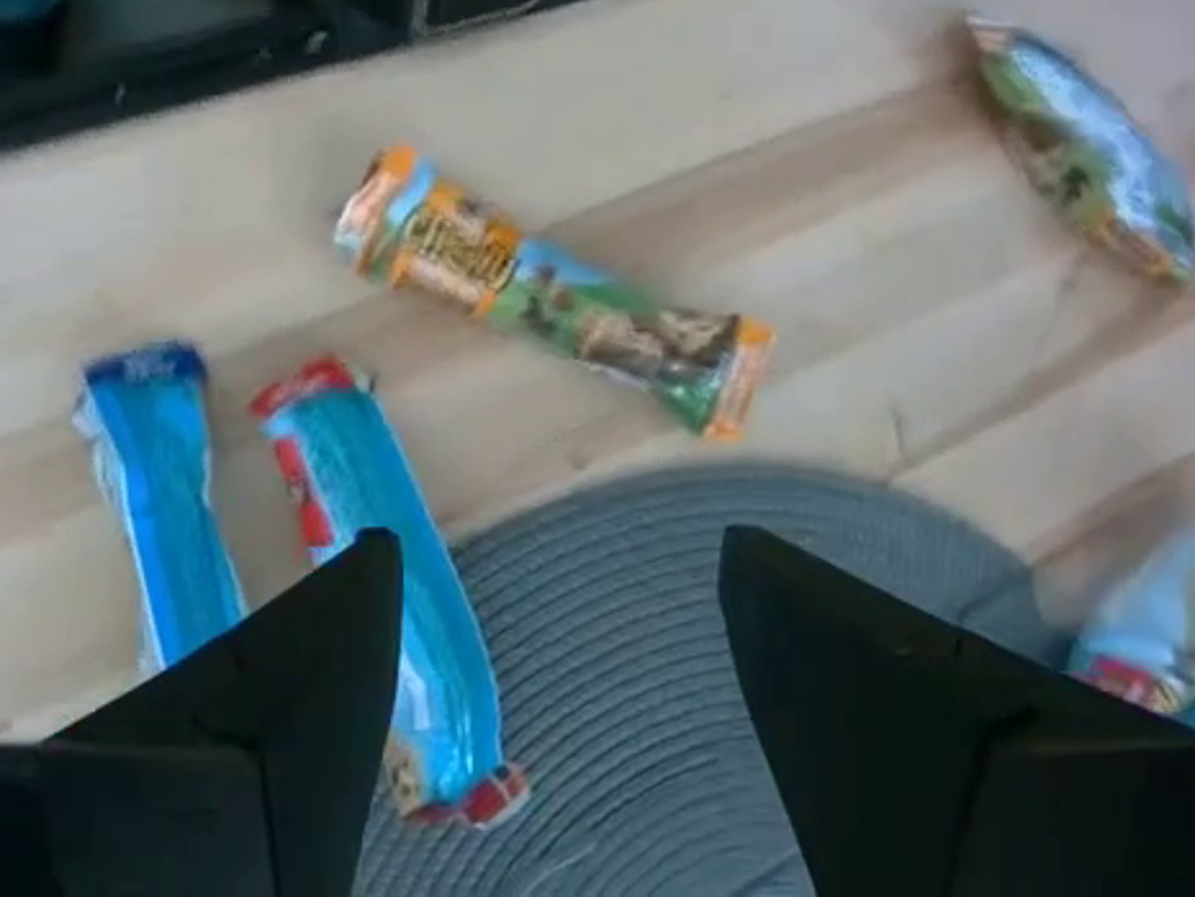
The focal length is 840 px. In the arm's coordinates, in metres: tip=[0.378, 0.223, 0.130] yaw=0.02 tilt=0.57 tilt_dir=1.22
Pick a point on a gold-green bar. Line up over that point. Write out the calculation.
Gold-green bar: pixel (546, 286)
Spot straight below the gripper: (442, 569)
Gap right in the picture ≈ 0.027 m
Gap up in the picture ≈ 0.077 m
Picture right, in the arm's axes = (cos(yaw), sin(yaw)) = (cos(0.02), sin(0.02)) = (1.000, 0.020)
Picture up, in the arm's axes = (-sin(yaw), cos(yaw)) = (-0.020, 1.000)
Move = gap right × picture right + gap up × picture up = 0.027 × (1.000, 0.020) + 0.077 × (-0.020, 1.000) = (0.025, 0.078) m
Goal = tip + move = (0.378, 0.223) + (0.025, 0.078) = (0.403, 0.301) m
Length of the move = √(0.025² + 0.078²) = 0.082 m
Lined up before the move (within 0.02 m)? 0.082 ≥ 0.02, so no
